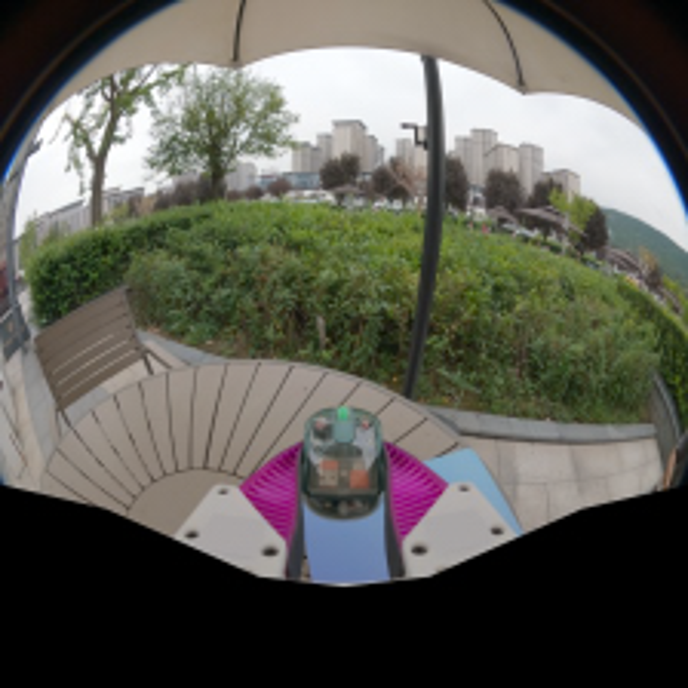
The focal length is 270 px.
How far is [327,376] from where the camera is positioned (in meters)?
0.52

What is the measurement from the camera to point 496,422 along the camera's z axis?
138.8 cm

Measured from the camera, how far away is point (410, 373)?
920mm

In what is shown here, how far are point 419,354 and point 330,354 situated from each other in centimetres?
89.3

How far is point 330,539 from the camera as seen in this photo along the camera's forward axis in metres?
0.24

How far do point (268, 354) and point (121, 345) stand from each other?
1.14 meters

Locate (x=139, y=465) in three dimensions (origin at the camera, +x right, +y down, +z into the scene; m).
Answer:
(-0.316, 0.189, 0.286)

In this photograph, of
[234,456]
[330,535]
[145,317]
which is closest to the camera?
[330,535]

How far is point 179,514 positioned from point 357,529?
0.748ft

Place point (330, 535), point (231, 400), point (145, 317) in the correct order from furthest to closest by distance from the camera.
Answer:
point (145, 317), point (231, 400), point (330, 535)

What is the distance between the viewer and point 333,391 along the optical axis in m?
0.48

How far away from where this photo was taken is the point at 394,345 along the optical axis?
1.58m

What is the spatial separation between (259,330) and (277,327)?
6.55 inches

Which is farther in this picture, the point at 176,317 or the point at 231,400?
the point at 176,317

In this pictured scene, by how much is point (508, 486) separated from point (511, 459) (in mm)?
196

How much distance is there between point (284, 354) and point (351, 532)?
1.62m

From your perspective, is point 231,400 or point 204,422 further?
point 231,400

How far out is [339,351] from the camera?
1.67 metres

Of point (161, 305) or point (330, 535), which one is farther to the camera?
point (161, 305)

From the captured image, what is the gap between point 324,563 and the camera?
0.21 metres

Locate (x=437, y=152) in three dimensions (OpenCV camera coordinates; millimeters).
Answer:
(253, -518, 558)

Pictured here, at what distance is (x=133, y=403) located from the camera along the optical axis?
396 millimetres

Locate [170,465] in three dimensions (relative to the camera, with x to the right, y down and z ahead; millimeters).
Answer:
(-258, 181, 303)
